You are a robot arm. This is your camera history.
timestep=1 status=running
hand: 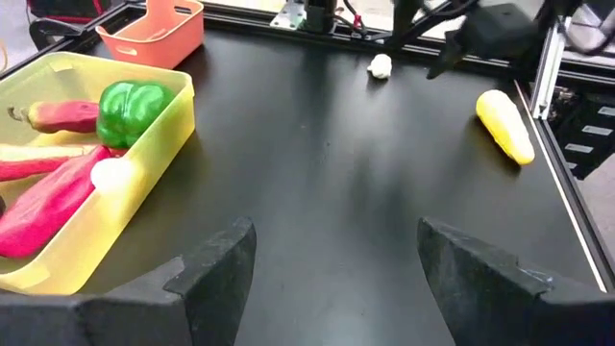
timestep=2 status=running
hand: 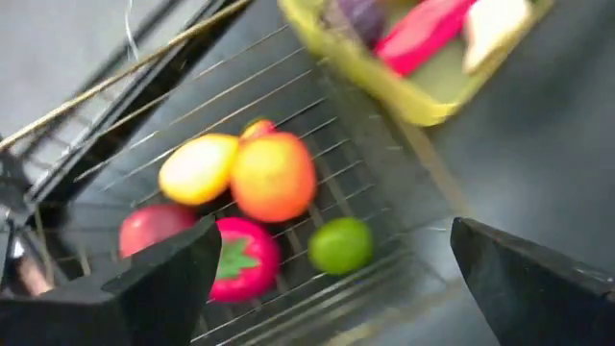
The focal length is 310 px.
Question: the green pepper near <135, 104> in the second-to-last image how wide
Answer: 3.1 inches

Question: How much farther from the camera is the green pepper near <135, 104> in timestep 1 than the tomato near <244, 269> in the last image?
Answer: 2.8 inches

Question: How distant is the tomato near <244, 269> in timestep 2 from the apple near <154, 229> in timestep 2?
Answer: 3.2 inches

